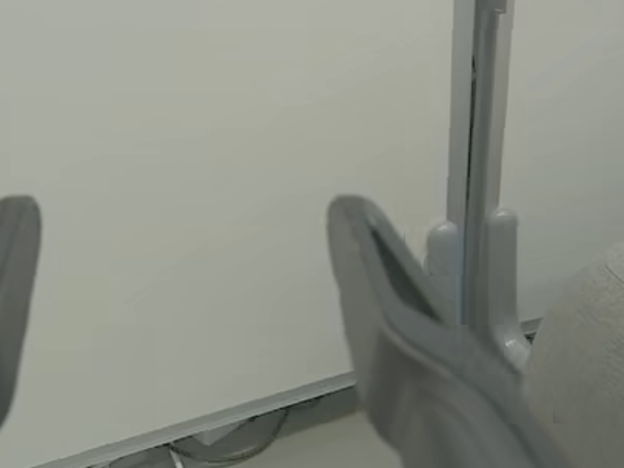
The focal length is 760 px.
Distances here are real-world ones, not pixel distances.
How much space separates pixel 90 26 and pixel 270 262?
308 mm

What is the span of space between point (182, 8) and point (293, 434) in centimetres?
52.7

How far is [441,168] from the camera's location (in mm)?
847

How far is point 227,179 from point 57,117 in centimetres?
17.7

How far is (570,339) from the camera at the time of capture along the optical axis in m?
0.602

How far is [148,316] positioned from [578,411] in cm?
39.3

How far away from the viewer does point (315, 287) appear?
2.729 ft

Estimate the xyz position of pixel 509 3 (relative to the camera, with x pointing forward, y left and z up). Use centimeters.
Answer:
(80.0, -20.4, 24.0)

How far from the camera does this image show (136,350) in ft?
2.505

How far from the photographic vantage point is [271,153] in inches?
29.32

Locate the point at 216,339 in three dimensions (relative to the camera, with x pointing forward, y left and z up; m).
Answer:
(0.801, 0.101, -0.110)

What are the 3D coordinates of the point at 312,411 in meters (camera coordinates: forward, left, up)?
(0.962, 0.002, -0.218)

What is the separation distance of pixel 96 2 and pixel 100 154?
0.450 ft

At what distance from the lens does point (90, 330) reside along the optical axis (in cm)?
72.9

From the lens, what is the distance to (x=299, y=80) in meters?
0.727

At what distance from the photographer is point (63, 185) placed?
66.0 centimetres

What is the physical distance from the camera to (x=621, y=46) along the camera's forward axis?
35.06 inches
